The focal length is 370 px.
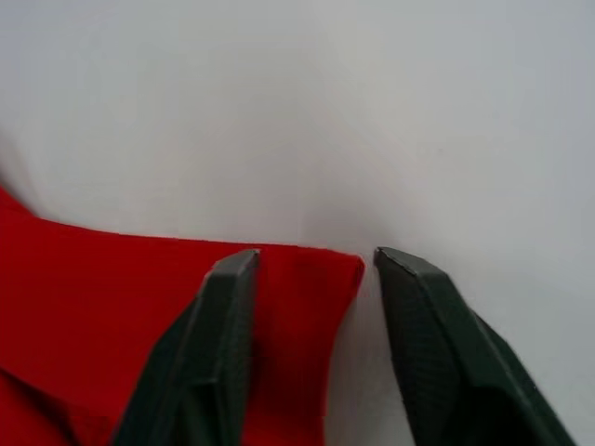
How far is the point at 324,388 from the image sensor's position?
89 mm

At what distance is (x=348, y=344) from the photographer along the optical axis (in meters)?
0.095

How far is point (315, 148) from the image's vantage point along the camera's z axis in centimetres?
12.4

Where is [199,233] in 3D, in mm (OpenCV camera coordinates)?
(-34, 4, 129)

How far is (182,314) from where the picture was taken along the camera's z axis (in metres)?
0.068

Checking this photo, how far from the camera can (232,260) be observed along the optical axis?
86 mm

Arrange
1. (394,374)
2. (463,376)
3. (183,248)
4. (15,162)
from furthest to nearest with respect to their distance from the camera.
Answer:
(15,162), (183,248), (394,374), (463,376)

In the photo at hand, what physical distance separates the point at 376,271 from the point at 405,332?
2.6 centimetres

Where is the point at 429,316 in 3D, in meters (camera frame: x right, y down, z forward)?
(0.024, 0.017, 0.066)

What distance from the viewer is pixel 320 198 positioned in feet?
0.382

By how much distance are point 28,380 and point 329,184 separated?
11.5 cm

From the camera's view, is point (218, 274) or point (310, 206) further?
point (310, 206)

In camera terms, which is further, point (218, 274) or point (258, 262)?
point (258, 262)

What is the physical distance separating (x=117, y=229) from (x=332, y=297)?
9.8 cm

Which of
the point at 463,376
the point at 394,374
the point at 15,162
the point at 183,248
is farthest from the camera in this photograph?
the point at 15,162

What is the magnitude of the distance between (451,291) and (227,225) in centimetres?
7.9

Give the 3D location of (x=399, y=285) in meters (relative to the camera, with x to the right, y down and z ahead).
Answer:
(0.023, 0.015, 0.082)

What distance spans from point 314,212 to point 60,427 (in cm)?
10.3

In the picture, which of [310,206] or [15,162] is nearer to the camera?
[310,206]

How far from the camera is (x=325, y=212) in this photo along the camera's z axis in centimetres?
11.4

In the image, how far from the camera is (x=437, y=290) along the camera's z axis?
0.226 ft

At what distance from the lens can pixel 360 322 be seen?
9.7 cm

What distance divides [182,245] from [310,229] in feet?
0.148
